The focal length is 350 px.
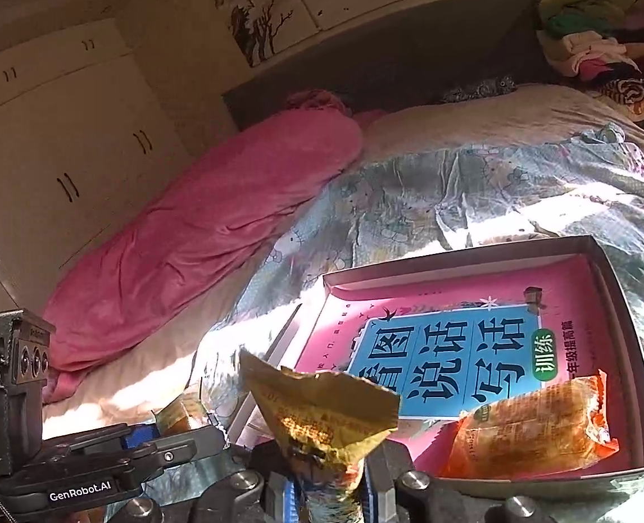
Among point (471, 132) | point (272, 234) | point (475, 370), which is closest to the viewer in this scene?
point (475, 370)

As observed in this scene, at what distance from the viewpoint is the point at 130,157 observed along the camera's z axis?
7.688 ft

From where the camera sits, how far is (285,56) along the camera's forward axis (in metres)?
2.056

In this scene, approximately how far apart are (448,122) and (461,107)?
362mm

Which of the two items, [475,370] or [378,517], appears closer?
[378,517]

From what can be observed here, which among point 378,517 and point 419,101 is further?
point 419,101

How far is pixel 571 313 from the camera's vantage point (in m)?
0.224

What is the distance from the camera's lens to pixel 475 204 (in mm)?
478

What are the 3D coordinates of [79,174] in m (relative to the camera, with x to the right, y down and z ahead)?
(-1.739, -0.721, 2.009)

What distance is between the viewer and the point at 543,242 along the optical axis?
0.906 feet

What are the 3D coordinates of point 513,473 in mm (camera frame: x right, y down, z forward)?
(101, 105, 133)

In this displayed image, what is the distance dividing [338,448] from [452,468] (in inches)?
5.36

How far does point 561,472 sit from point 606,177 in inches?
18.87

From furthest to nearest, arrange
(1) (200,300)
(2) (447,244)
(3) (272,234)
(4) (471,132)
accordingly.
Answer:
(4) (471,132) → (3) (272,234) → (1) (200,300) → (2) (447,244)

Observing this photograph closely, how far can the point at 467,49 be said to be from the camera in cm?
151.3

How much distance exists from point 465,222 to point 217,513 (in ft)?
1.461

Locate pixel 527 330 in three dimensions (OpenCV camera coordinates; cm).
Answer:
(16.4, 4.9, 23.6)

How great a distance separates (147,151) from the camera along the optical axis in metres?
2.461

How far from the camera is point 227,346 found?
412 mm

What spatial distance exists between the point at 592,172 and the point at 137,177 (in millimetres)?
2763

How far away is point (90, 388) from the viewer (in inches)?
21.16

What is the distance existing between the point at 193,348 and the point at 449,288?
14.22 inches

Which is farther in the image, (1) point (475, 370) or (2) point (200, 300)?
(2) point (200, 300)
